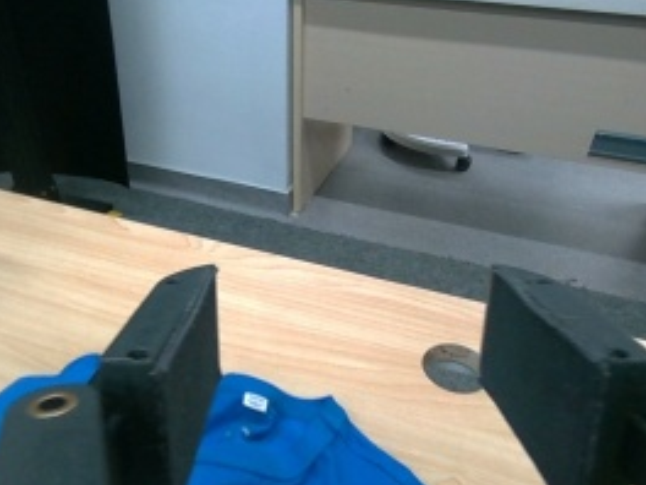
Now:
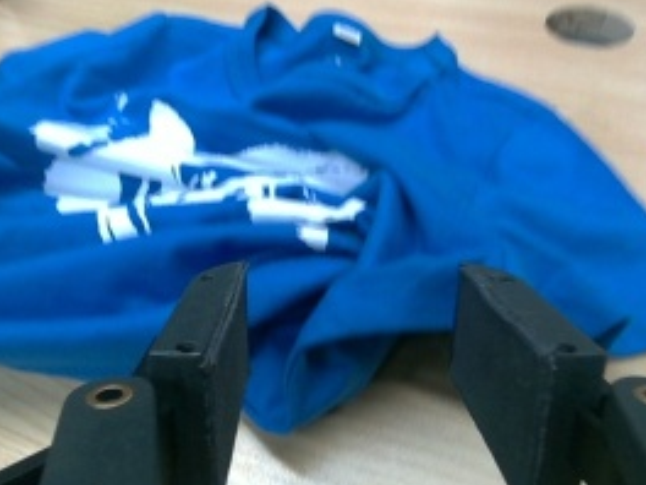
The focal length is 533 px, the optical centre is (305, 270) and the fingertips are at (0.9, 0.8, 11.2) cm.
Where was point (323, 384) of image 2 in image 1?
out of view
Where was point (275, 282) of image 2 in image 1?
out of view
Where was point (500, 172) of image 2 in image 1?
out of view
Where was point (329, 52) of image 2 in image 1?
[236, 419]
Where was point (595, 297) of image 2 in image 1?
out of view
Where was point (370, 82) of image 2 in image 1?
[272, 452]
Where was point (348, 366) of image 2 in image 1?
out of view
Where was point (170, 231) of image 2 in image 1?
out of view
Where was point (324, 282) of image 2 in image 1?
out of view
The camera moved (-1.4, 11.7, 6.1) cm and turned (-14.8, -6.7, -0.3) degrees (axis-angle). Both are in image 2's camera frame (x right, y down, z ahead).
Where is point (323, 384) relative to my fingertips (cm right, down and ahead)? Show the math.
Match in image 1: out of view, so can't triangulate
Depth: about 14.9 cm
Right of the camera = (x - centre x) * depth / focal length = (323 - 305) * 14.9 / 533 = 0.5 cm
Down from the camera = (y - centre y) * depth / focal length = (384 - 270) * 14.9 / 533 = 3.2 cm
Offset = (right, down, depth) - fingertips = (0.5, 3.2, 14.9) - (0.9, 0.8, 11.2) = (-0.4, 2.4, 3.7) cm
Between the fingers? no
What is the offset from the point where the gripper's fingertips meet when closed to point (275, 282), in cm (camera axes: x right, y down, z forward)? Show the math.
Match in image 1: out of view, so can't triangulate
Depth: about 16.4 cm
Right of the camera = (x - centre x) * depth / focal length = (275 - 305) * 16.4 / 533 = -0.9 cm
Down from the camera = (y - centre y) * depth / focal length = (282 - 270) * 16.4 / 533 = 0.4 cm
Offset = (right, down, depth) - fingertips = (-0.9, 0.4, 16.4) - (0.9, 0.8, 11.2) = (-1.8, -0.4, 5.2) cm
Between the fingers? no
